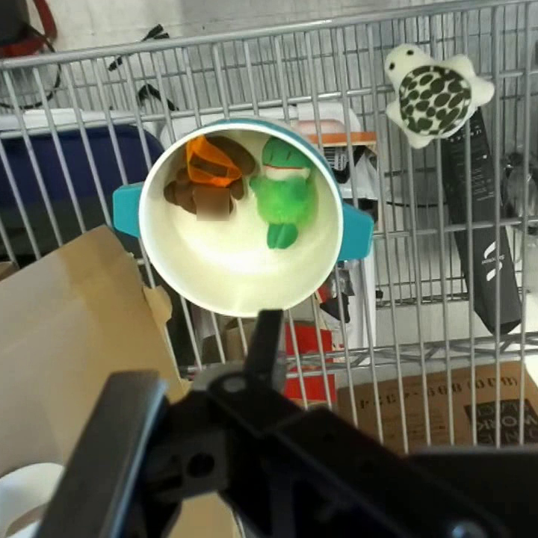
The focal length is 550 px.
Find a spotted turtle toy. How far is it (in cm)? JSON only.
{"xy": [442, 92], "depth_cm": 33.0}
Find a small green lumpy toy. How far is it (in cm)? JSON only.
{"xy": [282, 185], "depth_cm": 34.4}
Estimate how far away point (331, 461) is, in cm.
8.7
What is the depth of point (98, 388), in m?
0.370
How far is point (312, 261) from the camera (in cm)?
35.7
